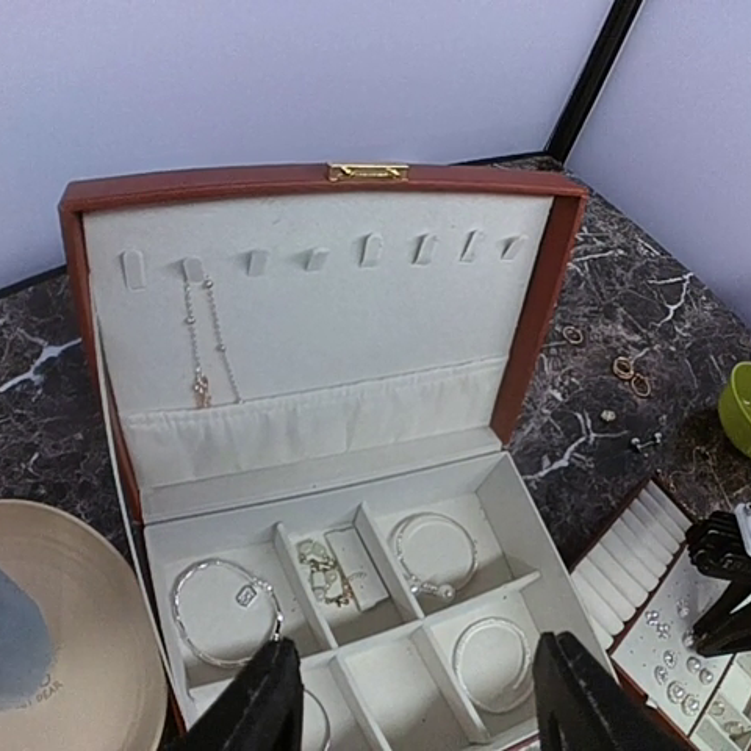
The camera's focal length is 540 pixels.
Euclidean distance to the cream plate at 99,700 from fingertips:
9.9 inches.
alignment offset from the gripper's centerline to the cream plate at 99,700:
6.8 inches left / 6.6 inches down.
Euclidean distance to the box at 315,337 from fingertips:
7.2 inches.
